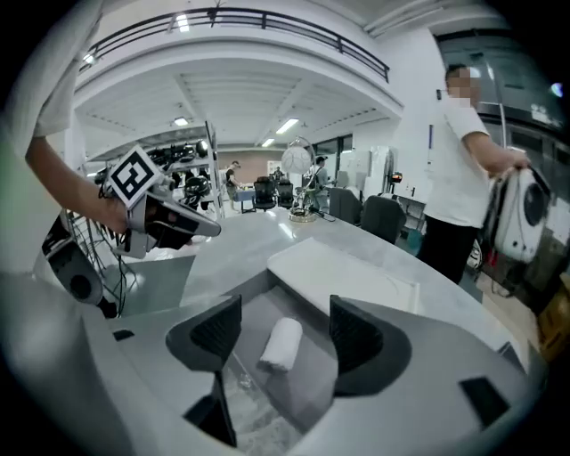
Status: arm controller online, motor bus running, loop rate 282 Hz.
(1) Estimate depth: the roll @ (281, 343). Use metres. Answer in JSON.
Solution: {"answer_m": 0.139}
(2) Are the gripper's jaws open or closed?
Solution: They are open
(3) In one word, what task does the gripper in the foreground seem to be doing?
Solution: Packing
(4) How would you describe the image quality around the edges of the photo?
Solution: The wide-angle view is strongly curved, with dark corners around the edges.
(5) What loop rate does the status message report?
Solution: The reported loop rate is 282 Hz.
